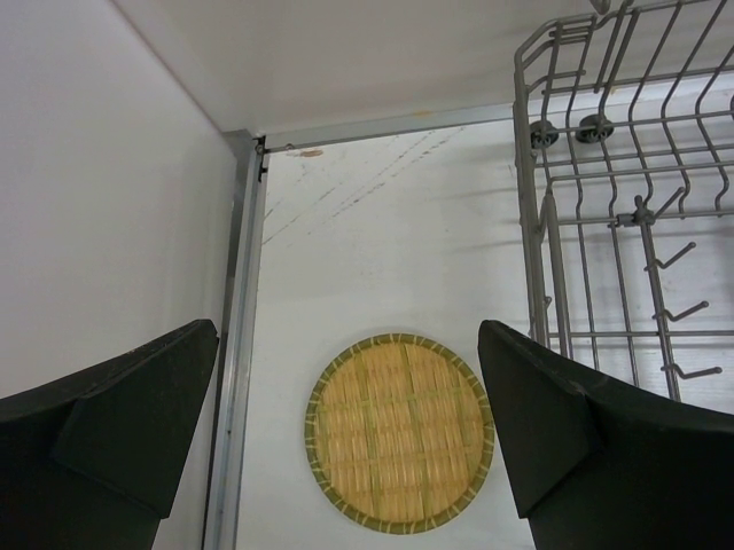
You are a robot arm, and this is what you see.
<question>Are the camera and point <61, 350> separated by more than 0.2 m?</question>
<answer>yep</answer>
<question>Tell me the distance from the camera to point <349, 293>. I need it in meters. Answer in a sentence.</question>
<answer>The camera is 0.489 m from point <349, 293>.</answer>
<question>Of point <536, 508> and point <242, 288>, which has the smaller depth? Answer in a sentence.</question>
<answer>I'd say point <536, 508>.</answer>
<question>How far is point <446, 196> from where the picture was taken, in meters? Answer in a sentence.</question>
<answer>It's roughly 0.498 m from the lens.</answer>
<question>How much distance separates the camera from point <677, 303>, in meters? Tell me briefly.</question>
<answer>Approximately 0.408 m.</answer>
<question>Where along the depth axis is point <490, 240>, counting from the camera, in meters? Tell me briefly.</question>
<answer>Around 0.472 m.</answer>
